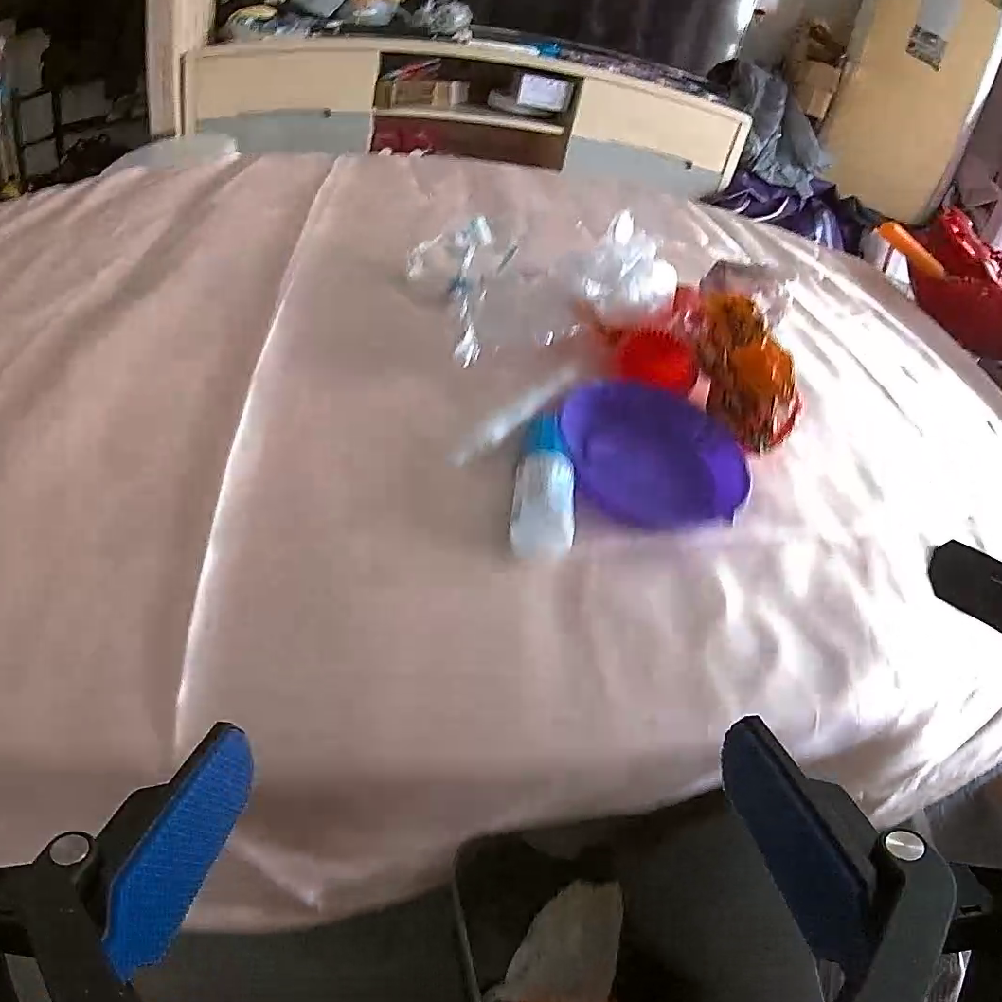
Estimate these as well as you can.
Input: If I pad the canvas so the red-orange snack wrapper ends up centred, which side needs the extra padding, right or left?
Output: right
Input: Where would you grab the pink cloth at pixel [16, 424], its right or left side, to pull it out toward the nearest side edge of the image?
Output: left
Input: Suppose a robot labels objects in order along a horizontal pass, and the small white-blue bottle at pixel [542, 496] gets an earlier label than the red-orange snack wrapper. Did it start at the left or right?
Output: left
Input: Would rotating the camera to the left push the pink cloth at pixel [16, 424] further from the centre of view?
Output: no
